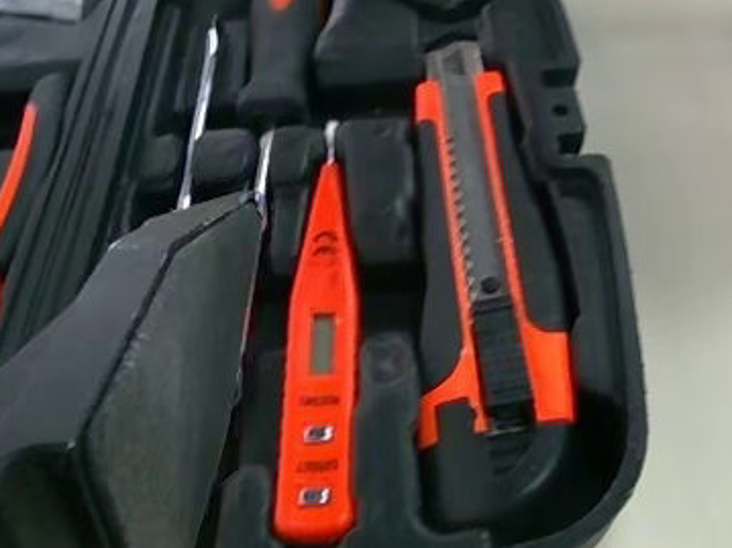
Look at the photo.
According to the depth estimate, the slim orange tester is 18.6 cm from the camera.
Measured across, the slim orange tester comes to 1.7 cm.
